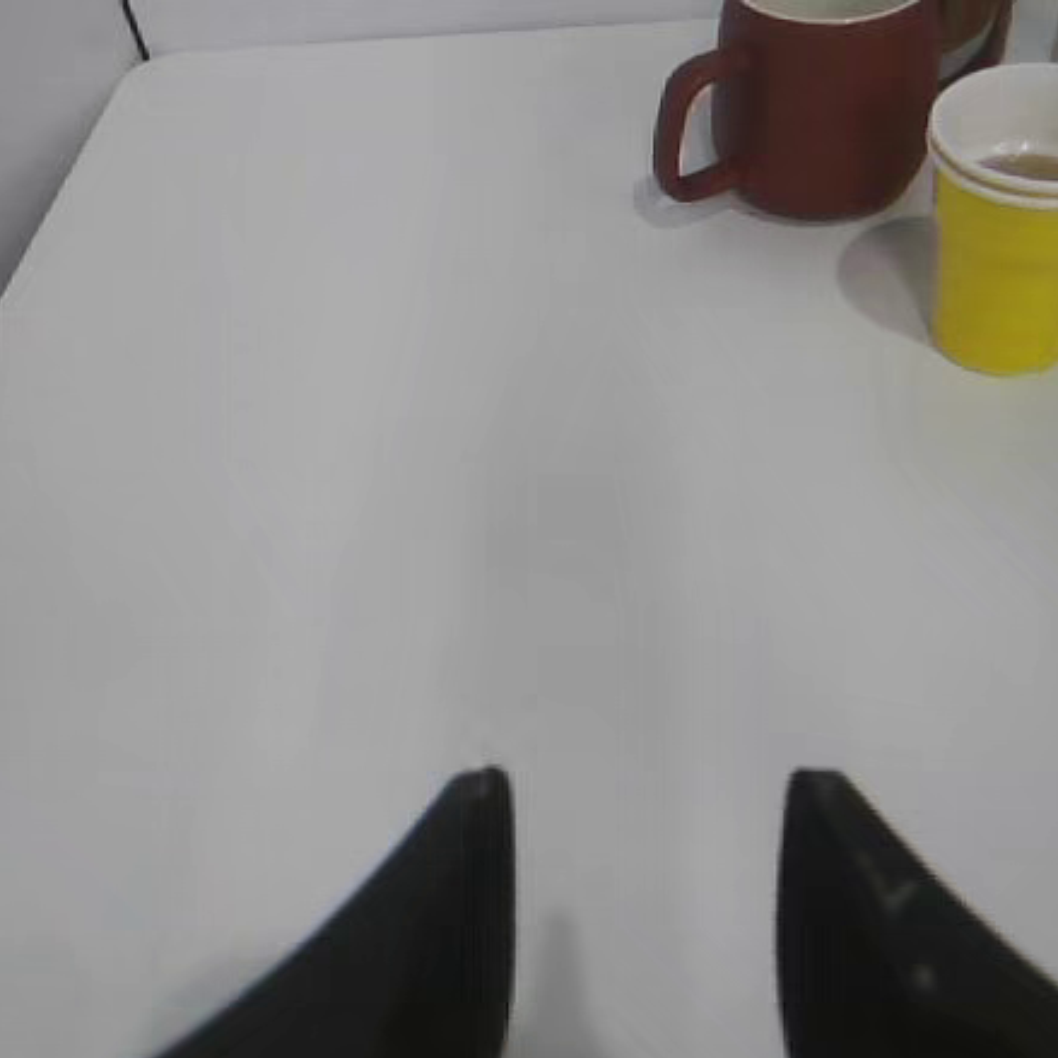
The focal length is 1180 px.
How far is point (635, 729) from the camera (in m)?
0.325
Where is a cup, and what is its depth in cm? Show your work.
Pixel: (1044, 150)
Endpoints: (1049, 66), (1049, 365)
Apparent size = 365 − 66 = 299 px
Real size ≈ 9.6 cm
Distance = focal length × real size ÷ apparent size = 1180 × 9.6 ÷ 299 = 37.9 cm
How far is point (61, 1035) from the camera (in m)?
0.281
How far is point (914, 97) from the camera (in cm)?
45.0
